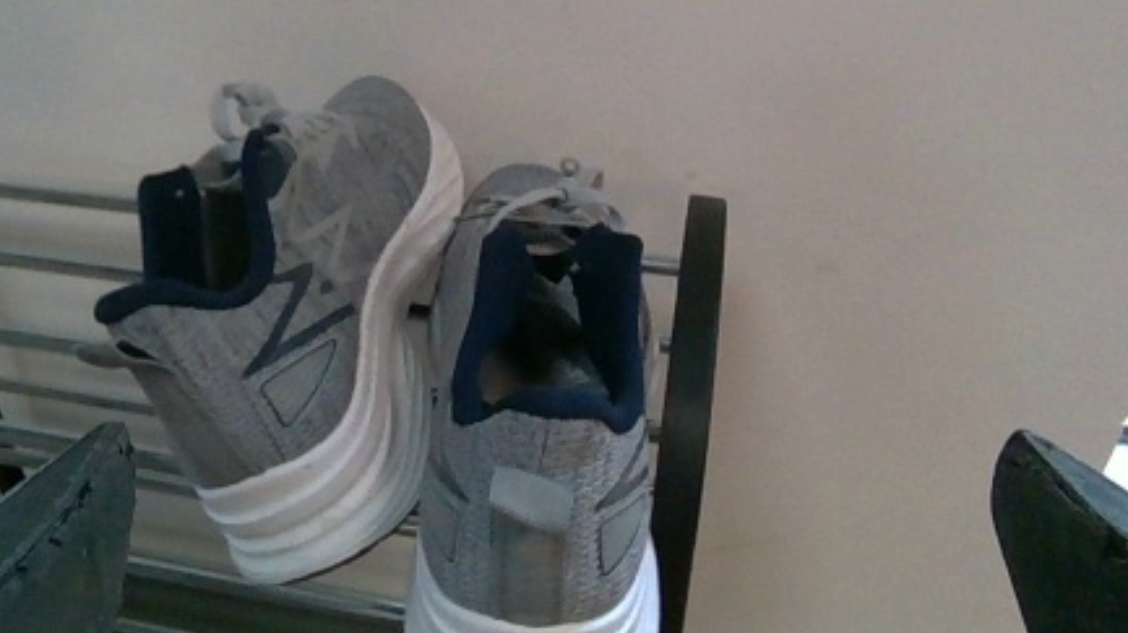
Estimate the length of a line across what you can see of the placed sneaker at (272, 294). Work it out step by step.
Physical size ≈ 16.1 cm
Opposite edges: (235, 564), (298, 115)
Apparent size = √((298 − 235)² + (564 − 115)²) = 453 px
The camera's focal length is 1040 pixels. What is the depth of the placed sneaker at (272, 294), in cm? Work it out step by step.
Distance = focal length × physical size / apparent size = 1040 × 16.1 / 453 = 37.0 cm
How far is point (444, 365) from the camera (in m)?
0.352
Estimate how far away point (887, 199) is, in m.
0.532
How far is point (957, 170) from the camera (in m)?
0.516
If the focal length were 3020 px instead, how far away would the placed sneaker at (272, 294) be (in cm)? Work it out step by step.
Distance = focal length × physical size / apparent size = 3020 × 16.1 / 453 = 107.3 cm
